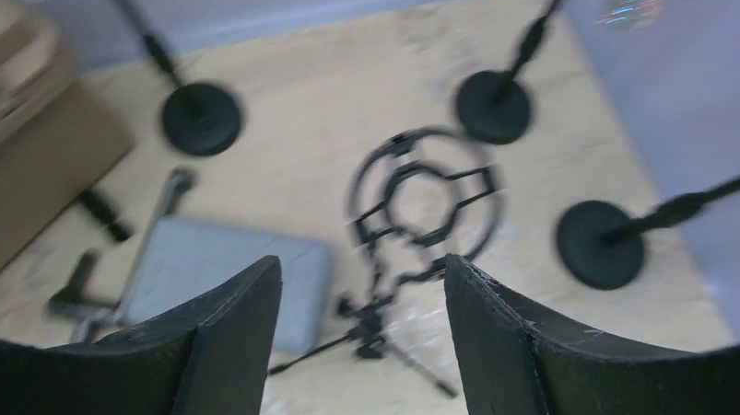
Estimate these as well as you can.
the tripod shock mount at <423, 236> left-right offset from the gripper axis	0.040 metres right
the tripod shock mount at <423, 236> approach depth from fingertips	0.083 metres
